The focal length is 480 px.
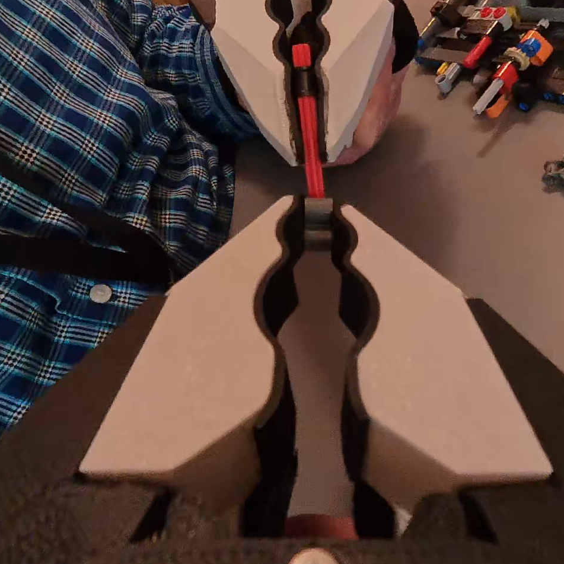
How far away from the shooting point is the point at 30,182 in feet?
0.80

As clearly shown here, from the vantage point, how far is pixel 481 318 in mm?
88

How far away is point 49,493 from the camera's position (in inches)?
2.58

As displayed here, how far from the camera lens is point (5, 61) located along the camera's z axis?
0.25 meters

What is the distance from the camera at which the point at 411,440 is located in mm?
68

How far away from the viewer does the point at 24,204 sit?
247 mm

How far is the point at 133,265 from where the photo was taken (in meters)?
0.28
